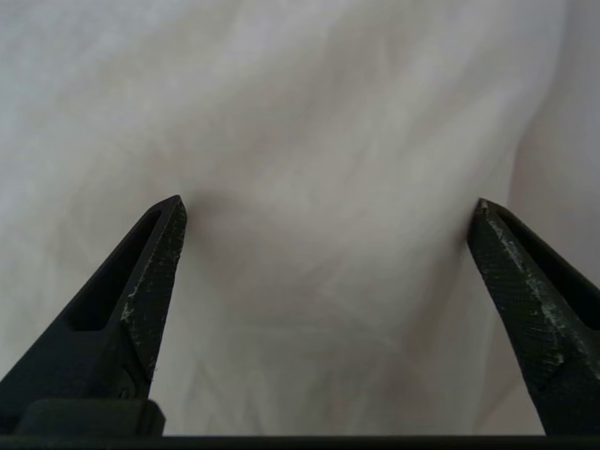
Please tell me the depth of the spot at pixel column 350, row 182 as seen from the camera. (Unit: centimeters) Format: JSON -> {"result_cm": 12.6}
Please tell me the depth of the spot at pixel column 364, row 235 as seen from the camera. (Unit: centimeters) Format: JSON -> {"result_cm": 12.6}
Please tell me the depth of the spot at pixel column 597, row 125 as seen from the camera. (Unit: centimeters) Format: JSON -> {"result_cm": 13.9}
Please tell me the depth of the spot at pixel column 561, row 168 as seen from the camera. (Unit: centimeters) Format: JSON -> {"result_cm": 14.3}
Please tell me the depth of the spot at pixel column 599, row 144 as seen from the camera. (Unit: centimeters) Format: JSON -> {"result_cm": 14.0}
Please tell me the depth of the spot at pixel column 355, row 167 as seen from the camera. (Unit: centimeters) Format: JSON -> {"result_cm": 12.1}
